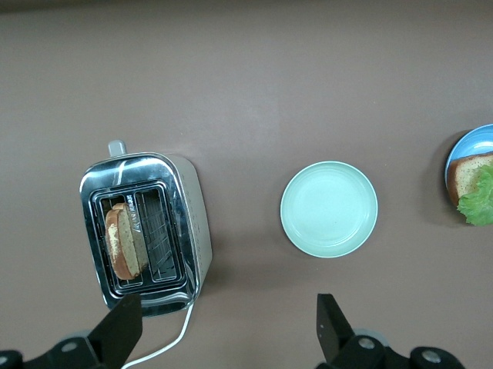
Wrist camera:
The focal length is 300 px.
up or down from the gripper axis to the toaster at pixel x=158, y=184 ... Up.
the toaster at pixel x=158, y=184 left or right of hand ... Left.
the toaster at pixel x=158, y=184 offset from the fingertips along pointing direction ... 0.27 m.
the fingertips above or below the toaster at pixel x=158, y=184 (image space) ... Below.
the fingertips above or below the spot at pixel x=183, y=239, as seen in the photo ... Below.
